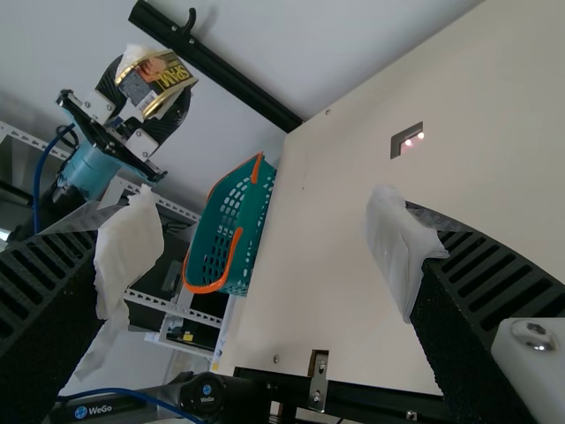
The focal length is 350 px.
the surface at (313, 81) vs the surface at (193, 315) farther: surface at (193, 315)
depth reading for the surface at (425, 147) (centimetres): 53.3
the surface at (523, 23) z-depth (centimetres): 48.3
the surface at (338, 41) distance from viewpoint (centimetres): 74.0
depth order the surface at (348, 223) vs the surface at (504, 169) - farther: surface at (348, 223)
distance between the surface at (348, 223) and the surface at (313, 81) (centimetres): 42.3
